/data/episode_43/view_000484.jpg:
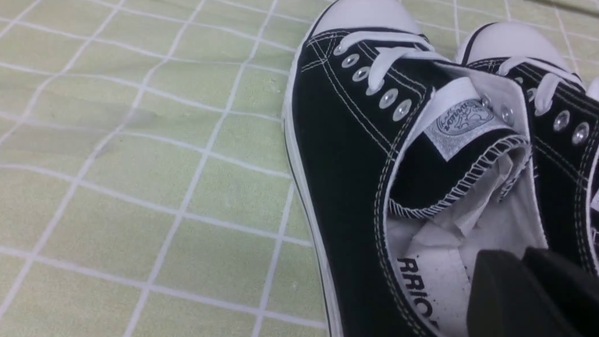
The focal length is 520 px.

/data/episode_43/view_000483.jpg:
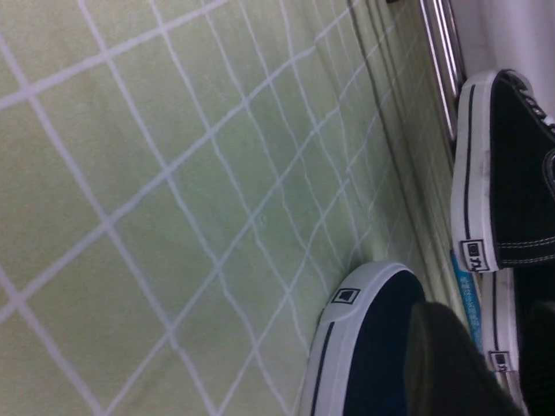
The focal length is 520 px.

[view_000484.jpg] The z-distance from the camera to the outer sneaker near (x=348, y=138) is 245 mm.
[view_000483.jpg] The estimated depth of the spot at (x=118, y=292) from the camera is 196 mm.
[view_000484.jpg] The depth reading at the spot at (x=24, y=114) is 291 mm.
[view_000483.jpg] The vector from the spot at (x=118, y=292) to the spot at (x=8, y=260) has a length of 45 mm.
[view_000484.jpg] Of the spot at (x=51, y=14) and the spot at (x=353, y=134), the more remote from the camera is the spot at (x=51, y=14).
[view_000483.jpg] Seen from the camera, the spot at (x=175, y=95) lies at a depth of 250 mm.
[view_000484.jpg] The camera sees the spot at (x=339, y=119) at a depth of 257 mm.
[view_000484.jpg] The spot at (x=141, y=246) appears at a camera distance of 242 mm.
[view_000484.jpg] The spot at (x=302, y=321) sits 227 mm from the camera.
